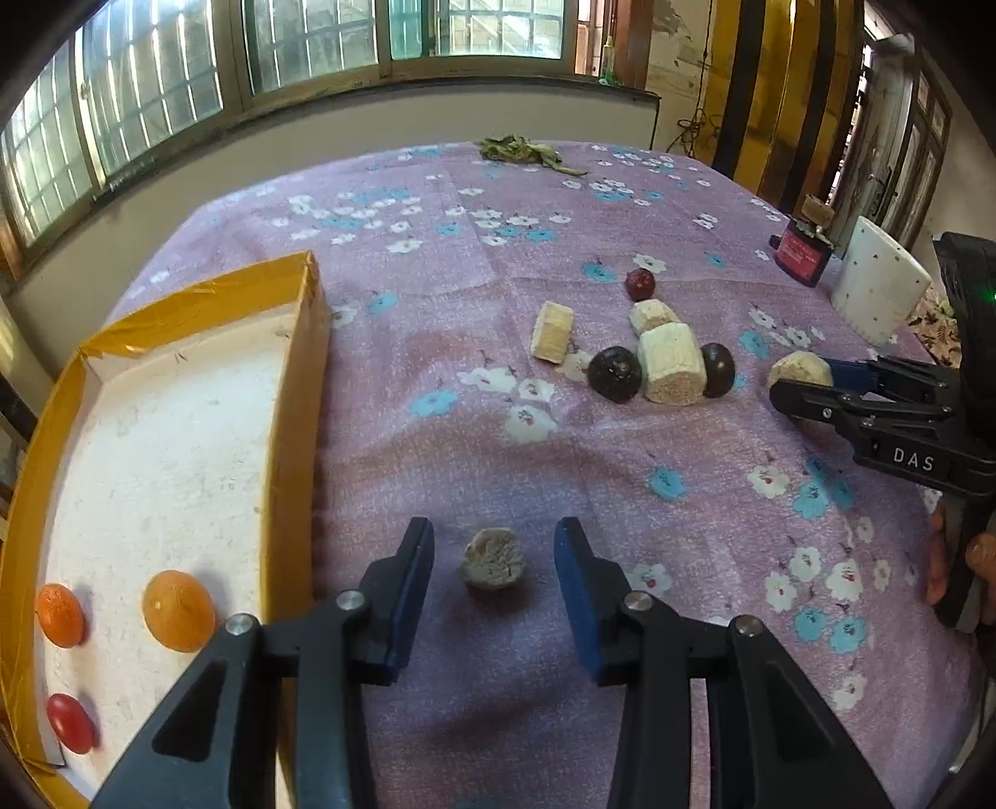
Input: Someone sharing the camera's viewpoint is told to glance toward the yellow tray at 293,399. With 12 o'clock straight ahead, should they glance nearer 3 o'clock or 9 o'clock?
Output: 9 o'clock
Input: After a quarter turn to the right, which edge would the yellow tray at 293,399 be closer to, the top or bottom?
Output: top
